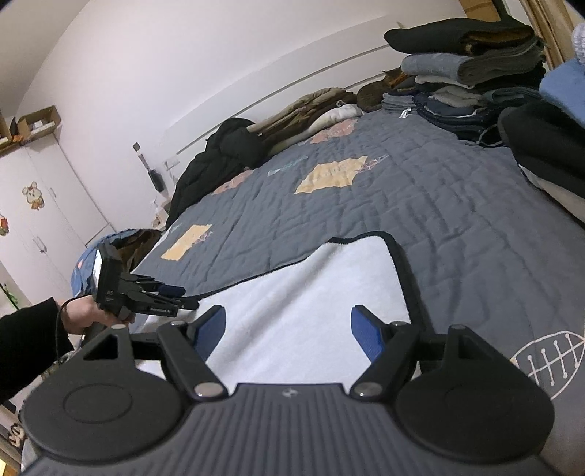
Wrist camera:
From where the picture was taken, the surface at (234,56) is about 139 centimeters away.
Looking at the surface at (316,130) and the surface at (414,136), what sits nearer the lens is the surface at (414,136).
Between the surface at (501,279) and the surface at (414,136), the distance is 57 centimeters.
